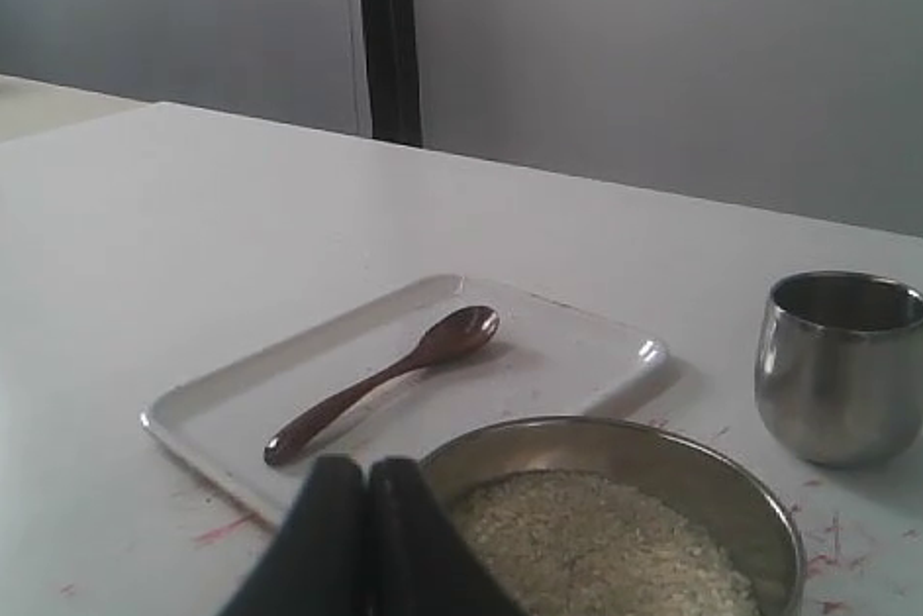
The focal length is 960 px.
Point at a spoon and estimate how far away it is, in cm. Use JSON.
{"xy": [388, 375], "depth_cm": 55.1}
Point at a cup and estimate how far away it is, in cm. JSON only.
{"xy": [845, 363], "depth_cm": 43.6}
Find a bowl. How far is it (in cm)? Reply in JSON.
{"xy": [749, 516], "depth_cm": 34.3}
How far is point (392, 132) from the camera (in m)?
1.570
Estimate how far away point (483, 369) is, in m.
0.570
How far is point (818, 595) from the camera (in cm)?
38.4
